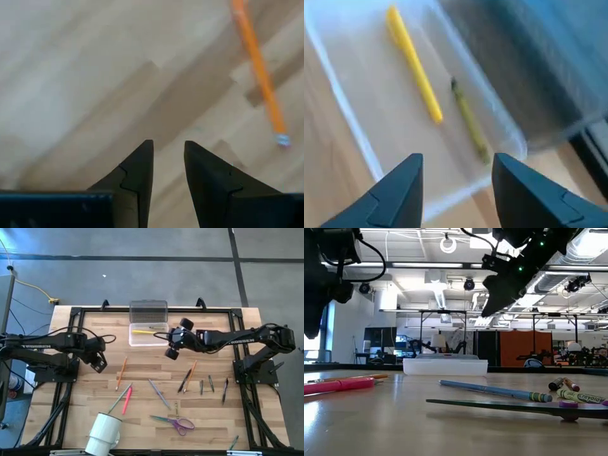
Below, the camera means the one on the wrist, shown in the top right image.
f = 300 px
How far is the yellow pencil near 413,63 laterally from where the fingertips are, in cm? Left by 2.7 centimetres.
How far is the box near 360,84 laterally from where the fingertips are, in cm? Left by 7.5 centimetres.
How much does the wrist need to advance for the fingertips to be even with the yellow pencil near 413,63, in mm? Approximately 203 millimetres.
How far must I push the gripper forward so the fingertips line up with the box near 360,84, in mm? Approximately 173 millimetres.
